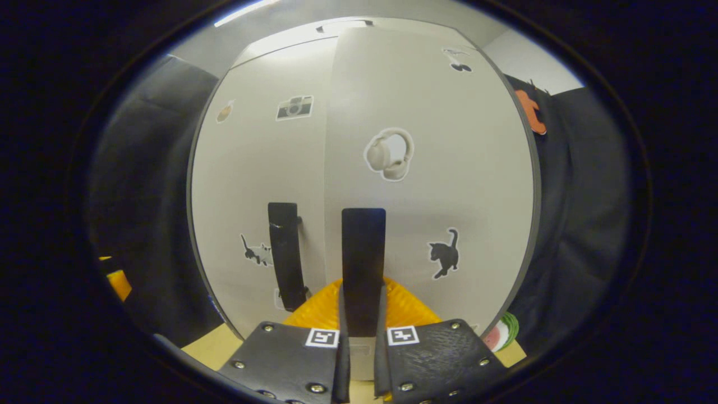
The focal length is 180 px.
Q1. I'd like the distance from the camera to point [501, 201].
A1. 160 mm

Q2. How far does point [461, 176] lie from the point of view of this shot?
A2. 161 mm

Q3. Estimate how far from the lens point [386, 77] is.
A3. 158 mm

Q4. Work out how far point [259, 288] is from the camera's viewpoint.
A4. 199 mm

Q5. Depth of point [424, 108] from the viewer?
A5. 158 mm

Q6. Give me the range from the camera to point [289, 320].
A6. 75 mm

Q7. What distance separates point [452, 160] from the camera?
A7. 160 mm

